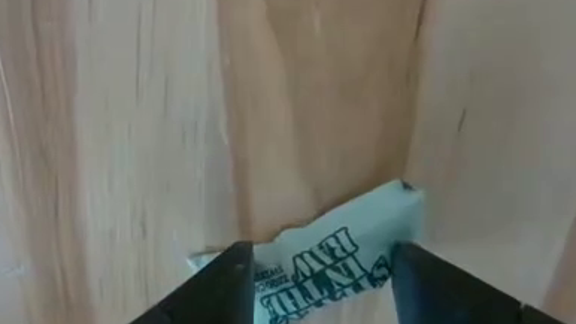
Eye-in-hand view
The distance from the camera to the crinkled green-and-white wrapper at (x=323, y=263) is 11.0 cm.
